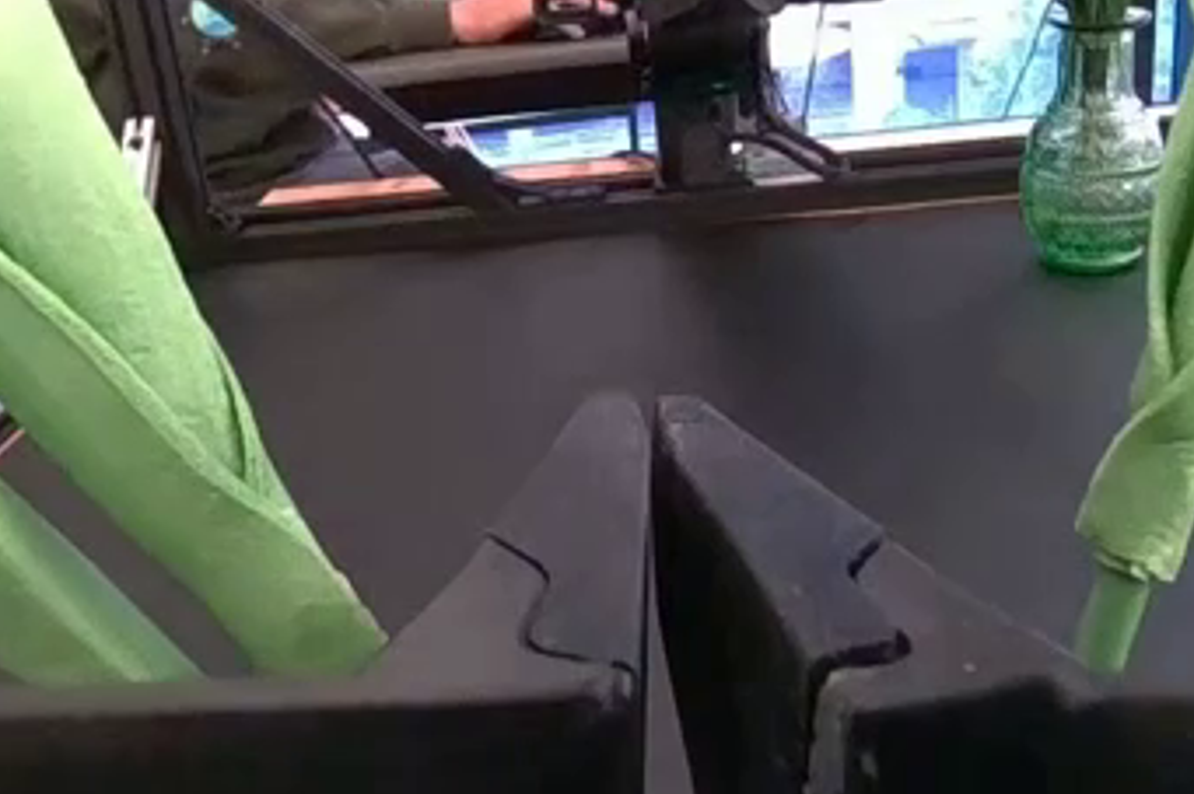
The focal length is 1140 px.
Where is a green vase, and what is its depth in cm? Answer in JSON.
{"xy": [1090, 148], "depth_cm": 59.1}
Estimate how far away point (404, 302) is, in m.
0.68
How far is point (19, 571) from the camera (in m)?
0.09
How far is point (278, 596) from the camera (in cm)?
10.2
